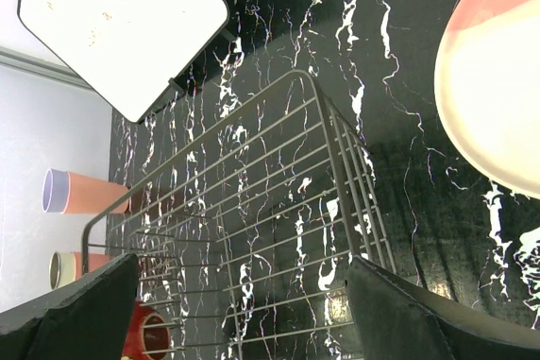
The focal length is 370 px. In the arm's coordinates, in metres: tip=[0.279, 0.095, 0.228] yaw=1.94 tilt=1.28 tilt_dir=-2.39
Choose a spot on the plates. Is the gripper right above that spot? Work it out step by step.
Plates: pixel (494, 105)
Going straight down, the gripper lands at: (460, 276)
Offset right in the picture ≈ 0.046 m
Offset up in the picture ≈ 0.115 m
Picture right, in the arm's axes = (cos(yaw), sin(yaw)) = (cos(1.94), sin(1.94)) = (-0.361, 0.933)
Picture up, in the arm's axes = (-sin(yaw), cos(yaw)) = (-0.933, -0.361)
Move = offset right × picture right + offset up × picture up = 0.046 × (-0.361, 0.933) + 0.115 × (-0.933, -0.361) = (-0.124, 0.001) m
Goal = tip + move = (0.279, 0.095) + (-0.124, 0.001) = (0.155, 0.096) m
Distance to move = √((-0.124)² + 0.001²) = 0.124 m
Lined up (within 0.02 m)? 0.124 ≥ 0.02, so no
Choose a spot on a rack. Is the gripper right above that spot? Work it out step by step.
Rack: pixel (266, 218)
Going straight down, the gripper lands at: (460, 276)
Offset right in the picture ≈ -0.211 m
Offset up in the picture ≈ 0.079 m
Picture right, in the arm's axes = (cos(yaw), sin(yaw)) = (cos(1.94), sin(1.94)) = (-0.361, 0.933)
Picture up, in the arm's axes = (-sin(yaw), cos(yaw)) = (-0.933, -0.361)
Move = offset right × picture right + offset up × picture up = -0.211 × (-0.361, 0.933) + 0.079 × (-0.933, -0.361) = (0.002, -0.225) m
Goal = tip + move = (0.279, 0.095) + (0.002, -0.225) = (0.281, -0.130) m
Distance to move = √(0.002² + (-0.225)²) = 0.225 m
Lined up (within 0.02 m)? 0.225 ≥ 0.02, so no
